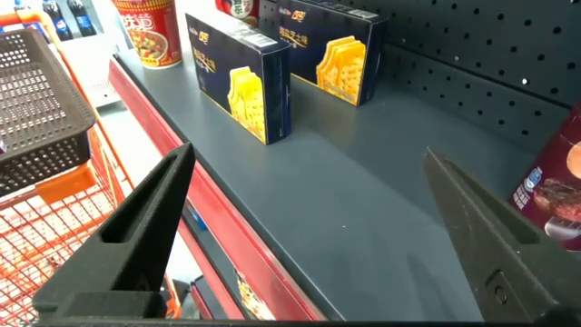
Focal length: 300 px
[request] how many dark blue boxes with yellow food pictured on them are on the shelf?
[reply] there are two of them.
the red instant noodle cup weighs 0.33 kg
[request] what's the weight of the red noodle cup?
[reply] 0.33 kg
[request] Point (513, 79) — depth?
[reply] 11.5 inches.
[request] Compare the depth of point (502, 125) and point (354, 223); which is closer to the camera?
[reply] It's point (354, 223).
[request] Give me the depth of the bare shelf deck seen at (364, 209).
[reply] 9.7 inches, roughly.
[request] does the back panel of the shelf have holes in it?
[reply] yes, lots of small holes
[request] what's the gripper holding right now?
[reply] nothing, it's empty
